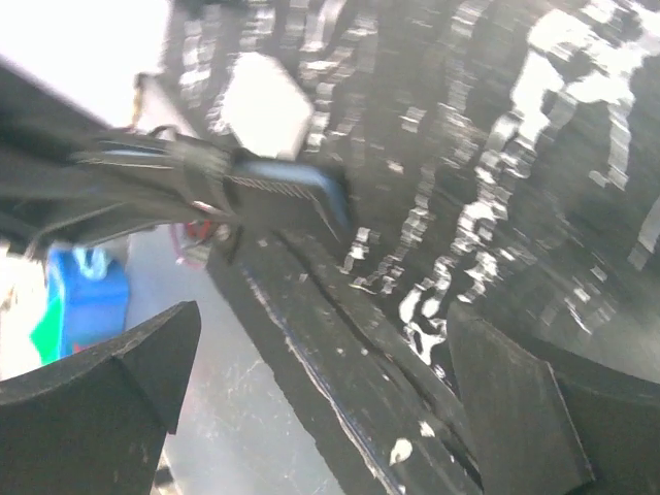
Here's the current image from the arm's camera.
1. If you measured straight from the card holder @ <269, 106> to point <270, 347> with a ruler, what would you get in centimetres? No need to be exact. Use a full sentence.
Between the card holder @ <269, 106> and point <270, 347>, the distance is 23 cm.
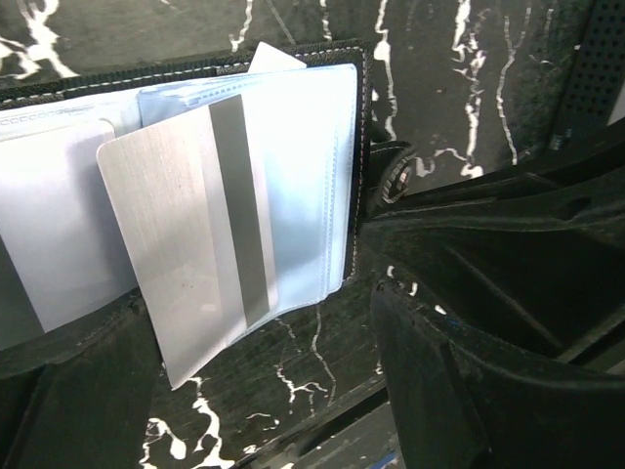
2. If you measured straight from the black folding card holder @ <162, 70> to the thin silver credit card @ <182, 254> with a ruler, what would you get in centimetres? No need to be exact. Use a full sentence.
Between the black folding card holder @ <162, 70> and the thin silver credit card @ <182, 254>, the distance is 5 cm.
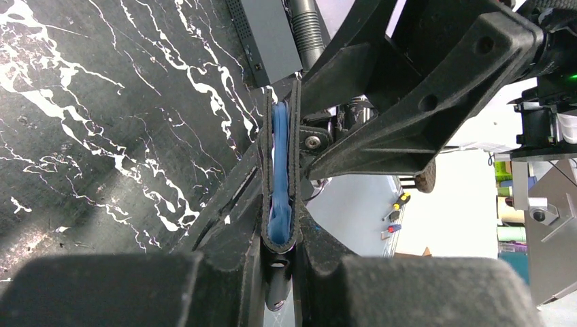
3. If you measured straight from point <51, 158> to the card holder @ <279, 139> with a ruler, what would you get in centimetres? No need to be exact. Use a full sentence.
Between point <51, 158> and the card holder @ <279, 139>, the distance is 23 cm.
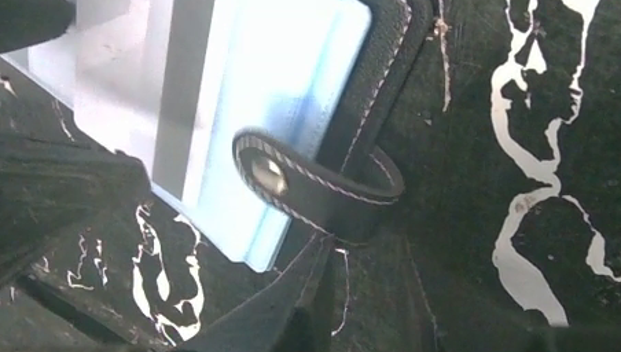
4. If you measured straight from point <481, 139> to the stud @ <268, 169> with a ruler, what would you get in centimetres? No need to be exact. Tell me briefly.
Between point <481, 139> and the stud @ <268, 169>, the distance is 5 cm.
